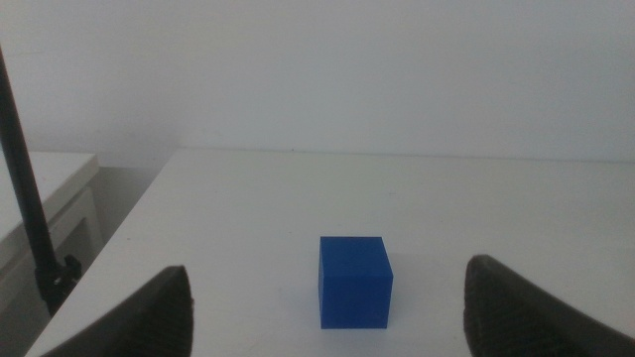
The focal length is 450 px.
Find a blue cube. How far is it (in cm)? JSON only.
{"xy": [354, 281], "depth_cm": 32.0}
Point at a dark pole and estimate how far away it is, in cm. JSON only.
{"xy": [25, 188], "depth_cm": 43.9}
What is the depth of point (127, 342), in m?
0.083
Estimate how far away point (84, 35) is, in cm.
58.7
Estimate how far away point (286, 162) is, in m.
0.629
